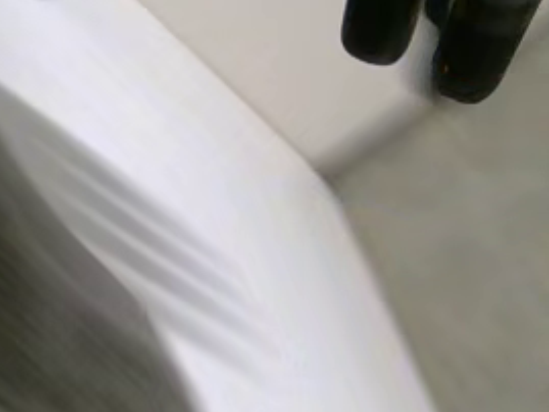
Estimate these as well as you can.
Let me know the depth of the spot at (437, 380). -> About 75.4 centimeters.
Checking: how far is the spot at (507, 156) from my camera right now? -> About 83.3 centimeters.
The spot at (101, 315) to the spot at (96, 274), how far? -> About 2.7 centimeters.
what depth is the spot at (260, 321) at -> About 50.4 centimeters.
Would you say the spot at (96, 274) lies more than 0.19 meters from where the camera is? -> Yes.
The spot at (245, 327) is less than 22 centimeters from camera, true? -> No.
